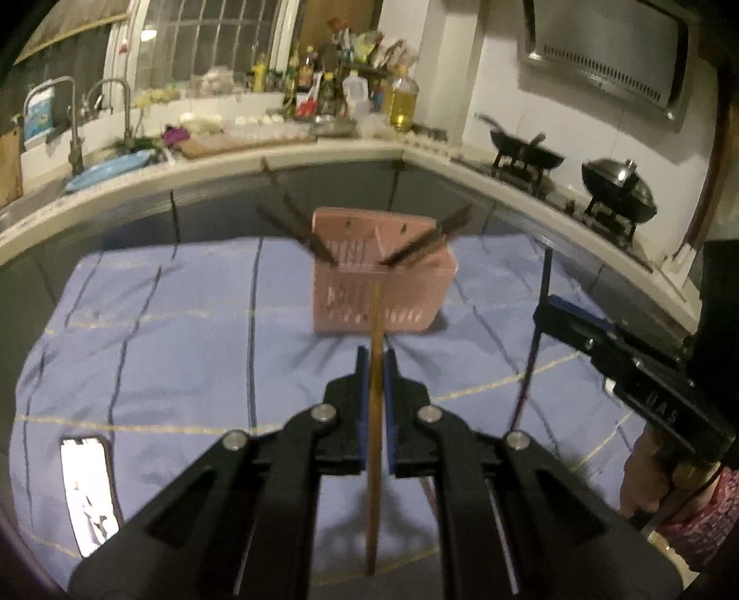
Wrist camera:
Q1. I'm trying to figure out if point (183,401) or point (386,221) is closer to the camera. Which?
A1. point (183,401)

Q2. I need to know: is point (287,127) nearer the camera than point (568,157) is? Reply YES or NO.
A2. YES

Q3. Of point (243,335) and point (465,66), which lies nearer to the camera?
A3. point (243,335)

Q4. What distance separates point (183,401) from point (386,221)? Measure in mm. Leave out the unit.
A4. 315

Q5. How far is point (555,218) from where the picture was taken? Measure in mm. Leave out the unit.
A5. 640

